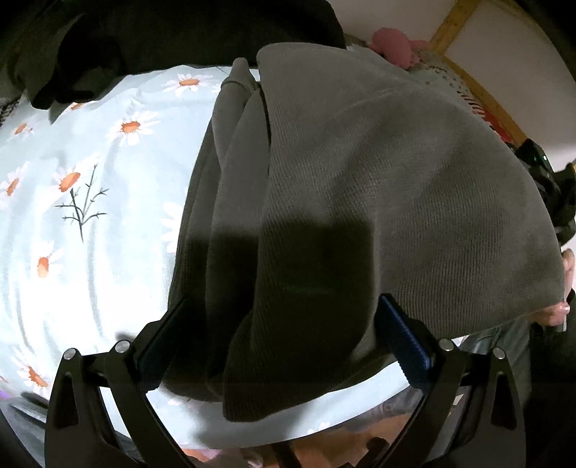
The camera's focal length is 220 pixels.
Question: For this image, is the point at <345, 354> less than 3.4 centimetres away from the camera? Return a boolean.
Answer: false

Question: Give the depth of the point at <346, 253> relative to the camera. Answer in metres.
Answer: 0.088 metres

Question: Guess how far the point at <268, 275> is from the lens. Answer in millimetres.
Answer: 84 millimetres

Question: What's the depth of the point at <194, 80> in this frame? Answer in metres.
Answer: 0.184 metres

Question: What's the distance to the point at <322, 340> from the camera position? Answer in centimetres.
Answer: 8.0 centimetres

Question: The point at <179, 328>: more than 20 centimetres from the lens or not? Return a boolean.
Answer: false

